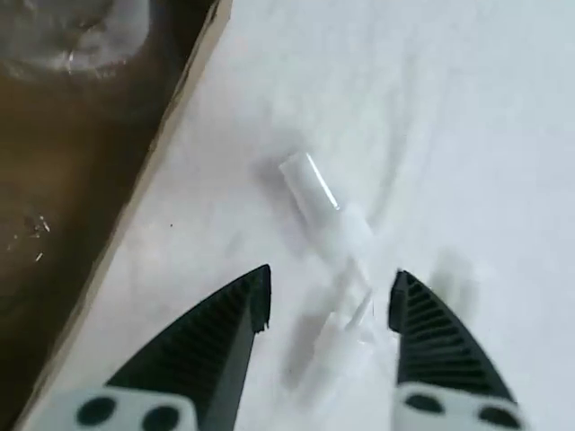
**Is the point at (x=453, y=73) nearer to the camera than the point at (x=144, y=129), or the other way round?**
The point at (x=144, y=129) is in front.

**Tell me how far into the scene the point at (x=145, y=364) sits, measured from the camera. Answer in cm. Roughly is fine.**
About 9 cm from the camera.

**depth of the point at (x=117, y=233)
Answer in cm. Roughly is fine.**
That's 16 cm.

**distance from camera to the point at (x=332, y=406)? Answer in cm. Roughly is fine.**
Depth: 20 cm.

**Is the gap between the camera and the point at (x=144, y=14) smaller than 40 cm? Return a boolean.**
true

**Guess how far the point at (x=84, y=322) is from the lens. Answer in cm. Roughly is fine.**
Looks like 16 cm.

